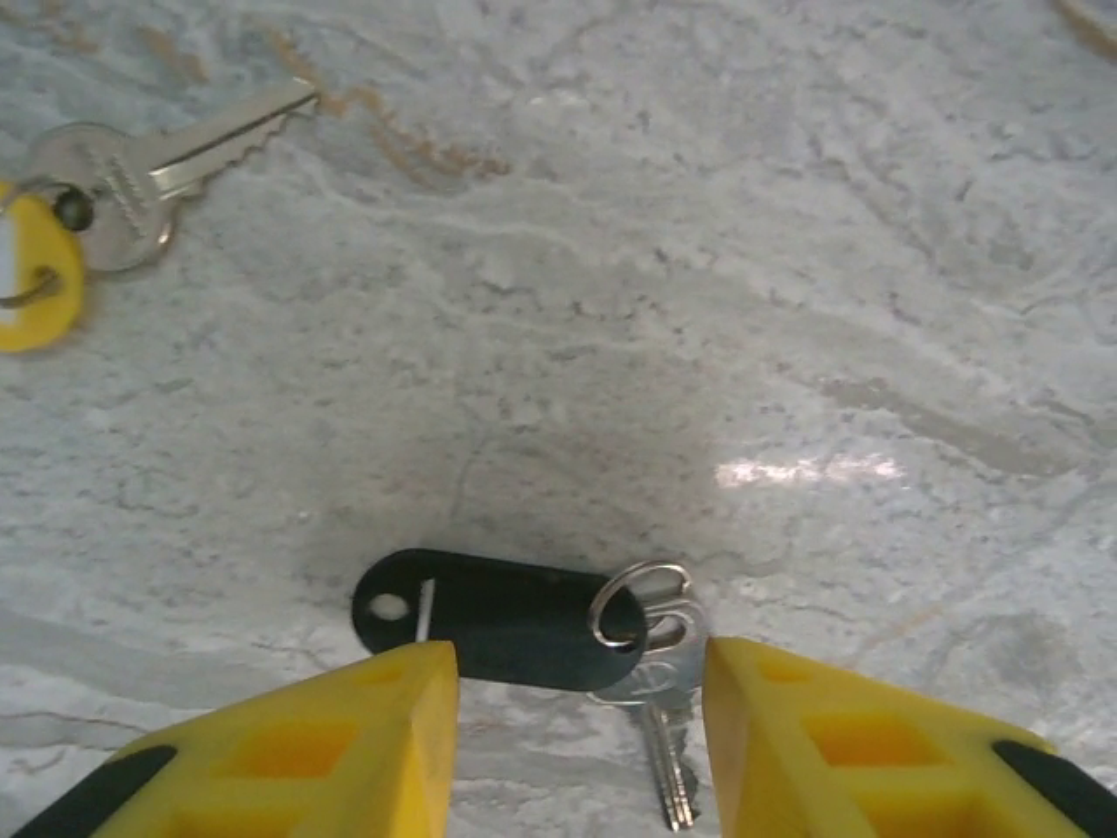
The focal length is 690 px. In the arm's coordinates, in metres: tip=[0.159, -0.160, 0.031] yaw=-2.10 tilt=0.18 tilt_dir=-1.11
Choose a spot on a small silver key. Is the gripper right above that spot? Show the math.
Small silver key: at (671, 662)
Spot straight below the gripper: (566, 612)
Offset right in the picture ≈ 0.018 m
Offset up in the picture ≈ -0.015 m
Picture right, in the arm's axes = (cos(yaw), sin(yaw)) = (cos(-2.10), sin(-2.10)) = (-0.505, -0.863)
Picture up, in the arm's axes = (-sin(yaw), cos(yaw)) = (0.863, -0.505)
Move = offset right × picture right + offset up × picture up = 0.018 × (-0.505, -0.863) + (-0.015) × (0.863, -0.505) = (-0.022, -0.008) m
New position = tip + move = (0.159, -0.160) + (-0.022, -0.008) = (0.137, -0.168) m
Length of the move = √((-0.022)² + (-0.008)²) = 0.023 m
Lined up (within 0.02 m)? 0.023 ≥ 0.02, so no
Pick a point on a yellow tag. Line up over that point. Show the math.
Yellow tag: at (28, 280)
Spot straight below the gripper: (566, 612)
Offset right in the picture ≈ -0.069 m
Offset up in the picture ≈ 0.052 m
Picture right, in the arm's axes = (cos(yaw), sin(yaw)) = (cos(-2.10), sin(-2.10)) = (-0.505, -0.863)
Picture up, in the arm's axes = (-sin(yaw), cos(yaw)) = (0.863, -0.505)
Move = offset right × picture right + offset up × picture up = -0.069 × (-0.505, -0.863) + 0.052 × (0.863, -0.505) = (0.080, 0.033) m
New position = tip + move = (0.159, -0.160) + (0.080, 0.033) = (0.239, -0.127) m
Length of the move = √(0.080² + 0.033²) = 0.087 m
Lined up already (within 0.02 m)? 0.087 ≥ 0.02, so no
